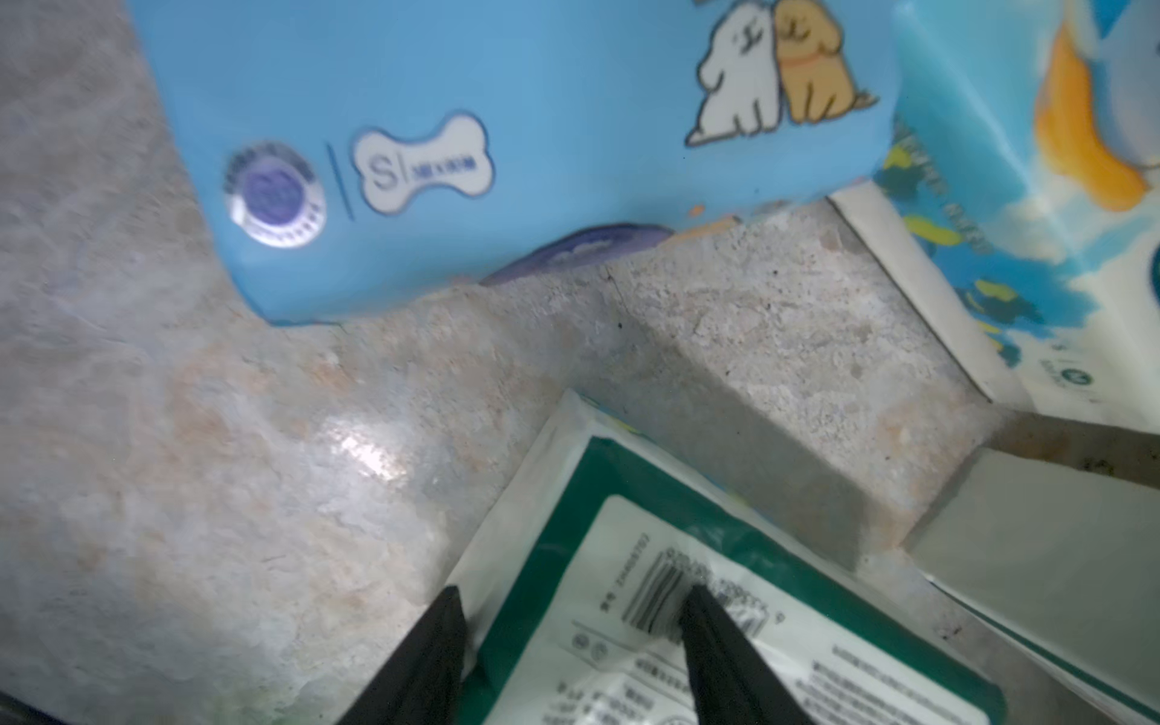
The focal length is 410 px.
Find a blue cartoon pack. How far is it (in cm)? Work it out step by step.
Pixel: (412, 147)
Edges: (185, 161), (880, 161)
Size in the image = 880 - 185 = 695 px
Actual size: about 13.0 cm
Depth = focal length * actual size / size in the image = 410 * 13.0 / 695 = 7.7 cm
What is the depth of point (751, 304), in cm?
14.5
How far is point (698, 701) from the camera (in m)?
0.084
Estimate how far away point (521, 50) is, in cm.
7.0
